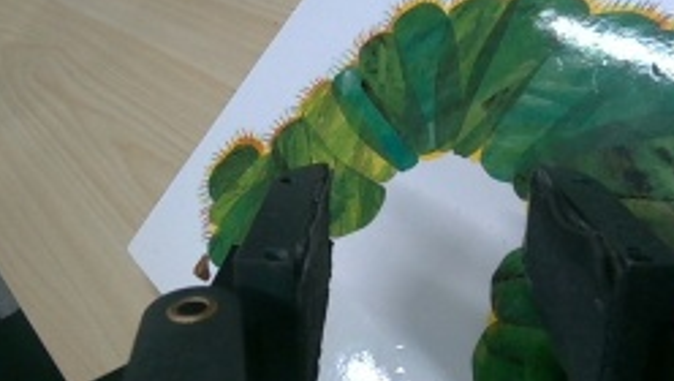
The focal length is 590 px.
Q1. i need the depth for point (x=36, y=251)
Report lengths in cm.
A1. 23 cm.

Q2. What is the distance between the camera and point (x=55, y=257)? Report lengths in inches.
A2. 9 in.

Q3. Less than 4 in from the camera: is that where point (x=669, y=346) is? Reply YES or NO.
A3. YES.

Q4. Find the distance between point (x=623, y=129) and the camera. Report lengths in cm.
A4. 11 cm.

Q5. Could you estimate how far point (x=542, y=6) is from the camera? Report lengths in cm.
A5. 13 cm.

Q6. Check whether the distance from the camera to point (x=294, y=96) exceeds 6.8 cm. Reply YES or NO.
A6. YES.

